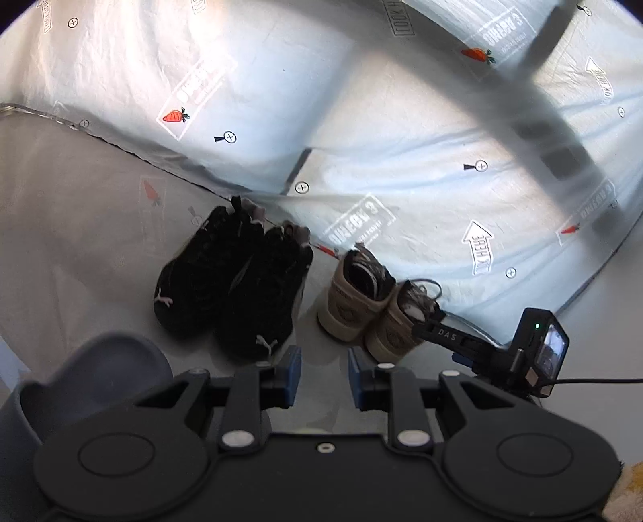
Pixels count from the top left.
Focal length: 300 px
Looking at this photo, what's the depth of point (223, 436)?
Around 5.9 cm.
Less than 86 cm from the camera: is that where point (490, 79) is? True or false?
True
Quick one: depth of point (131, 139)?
51.7 cm from the camera.
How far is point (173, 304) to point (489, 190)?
It's about 60.8 cm.
